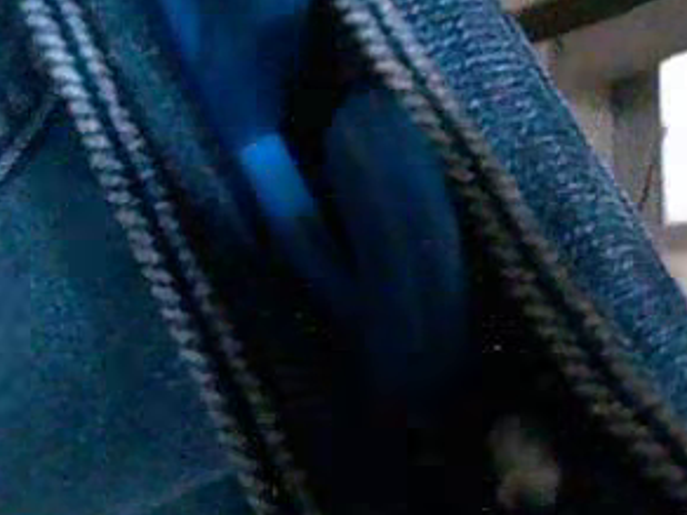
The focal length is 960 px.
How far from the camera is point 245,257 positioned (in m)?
0.07

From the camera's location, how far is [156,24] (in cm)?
7.1

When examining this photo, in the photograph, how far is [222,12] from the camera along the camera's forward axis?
66mm

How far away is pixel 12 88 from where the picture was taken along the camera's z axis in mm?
92

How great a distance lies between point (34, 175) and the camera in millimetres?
95

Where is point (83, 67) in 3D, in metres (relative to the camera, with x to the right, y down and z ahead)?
(-0.019, -0.014, 0.071)

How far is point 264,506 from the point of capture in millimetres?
68

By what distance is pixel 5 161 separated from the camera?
3.81 inches

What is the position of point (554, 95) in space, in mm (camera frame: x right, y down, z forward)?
(18, -14, 79)

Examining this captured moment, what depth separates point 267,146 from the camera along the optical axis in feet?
0.23

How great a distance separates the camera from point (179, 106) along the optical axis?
7.1cm

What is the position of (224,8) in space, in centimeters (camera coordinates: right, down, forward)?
(-0.8, -1.7, 6.6)
